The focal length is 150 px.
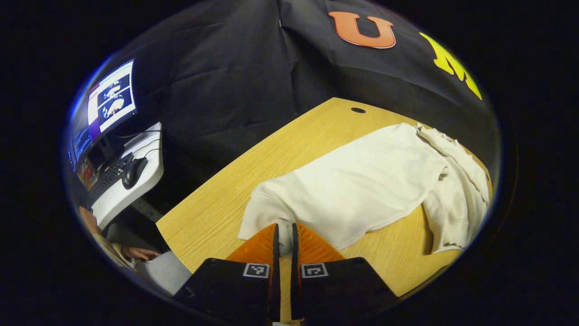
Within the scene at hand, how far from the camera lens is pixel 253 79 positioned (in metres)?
0.534

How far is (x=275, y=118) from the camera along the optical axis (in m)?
0.699

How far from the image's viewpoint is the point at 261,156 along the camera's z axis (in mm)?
251

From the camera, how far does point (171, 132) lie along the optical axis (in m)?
0.510

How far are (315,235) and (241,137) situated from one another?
671mm

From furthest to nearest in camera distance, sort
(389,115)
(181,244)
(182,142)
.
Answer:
(182,142) > (389,115) > (181,244)

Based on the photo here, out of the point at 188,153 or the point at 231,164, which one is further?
the point at 188,153

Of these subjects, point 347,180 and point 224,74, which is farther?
point 224,74

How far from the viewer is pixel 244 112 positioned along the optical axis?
62.0 centimetres

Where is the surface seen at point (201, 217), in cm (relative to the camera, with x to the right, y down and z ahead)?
(-11.7, 7.8, 15.9)

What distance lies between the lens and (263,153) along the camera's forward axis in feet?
0.849

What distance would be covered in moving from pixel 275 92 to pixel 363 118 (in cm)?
44.8

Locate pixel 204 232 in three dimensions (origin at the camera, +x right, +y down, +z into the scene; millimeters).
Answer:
(-105, 94, 143)

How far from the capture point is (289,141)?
0.284 m

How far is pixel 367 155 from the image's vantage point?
0.227 m

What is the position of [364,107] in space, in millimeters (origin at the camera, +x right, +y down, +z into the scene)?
(300, -260, 463)

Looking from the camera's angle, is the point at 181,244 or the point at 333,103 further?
the point at 333,103

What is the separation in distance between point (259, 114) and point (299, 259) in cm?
69.2

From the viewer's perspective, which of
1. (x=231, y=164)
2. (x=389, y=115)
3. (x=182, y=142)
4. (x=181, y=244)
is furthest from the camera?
(x=182, y=142)

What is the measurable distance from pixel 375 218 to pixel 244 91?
68.9 centimetres

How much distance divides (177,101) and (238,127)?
1.154 ft

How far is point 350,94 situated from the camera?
0.555 meters

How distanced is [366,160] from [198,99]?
0.680m
